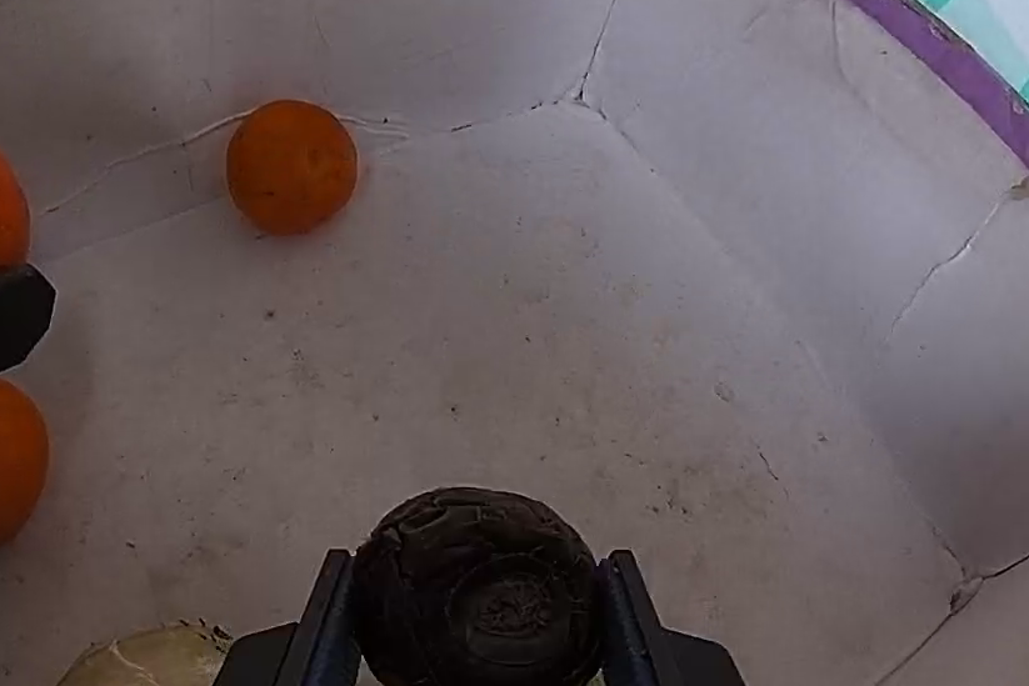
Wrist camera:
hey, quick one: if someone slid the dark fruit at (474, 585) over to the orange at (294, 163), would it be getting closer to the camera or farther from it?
farther
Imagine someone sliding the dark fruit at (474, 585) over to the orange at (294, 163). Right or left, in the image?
left
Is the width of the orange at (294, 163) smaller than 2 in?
yes
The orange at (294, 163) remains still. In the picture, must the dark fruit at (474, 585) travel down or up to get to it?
up
